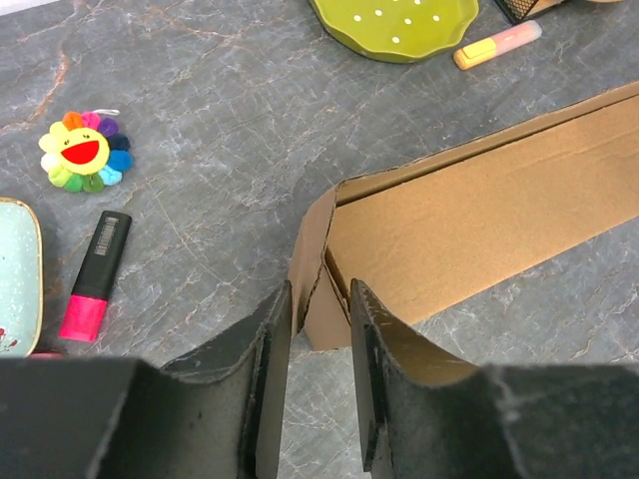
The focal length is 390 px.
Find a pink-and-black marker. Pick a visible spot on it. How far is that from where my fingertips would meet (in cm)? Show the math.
Where the fingertips would meet: pixel (320, 289), depth ≈ 14.9 cm
Pink-and-black marker: pixel (96, 276), depth ≈ 30.7 cm
Forward = object depth - fingertip depth = 30.7 - 14.9 = 15.8 cm
Right of the fingertips ≈ -17.9 cm
Down from the fingertips ≈ 1.0 cm
Straight-line distance = √(forward² + right² + down²) = √(15.8² + (-17.9)² + 1.0²) = 23.9 cm
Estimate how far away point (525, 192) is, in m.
0.21
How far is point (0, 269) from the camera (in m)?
0.30
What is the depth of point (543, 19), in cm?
46.9
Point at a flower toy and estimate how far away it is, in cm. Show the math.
Pixel: (87, 157)
Edge pixels: (85, 112), (85, 191)
Apparent span = 191 - 112 = 79 px
Physical span ≈ 6.8 cm
Depth = focal length · physical span / apparent span = 390 · 6.8 / 79 = 33.6 cm
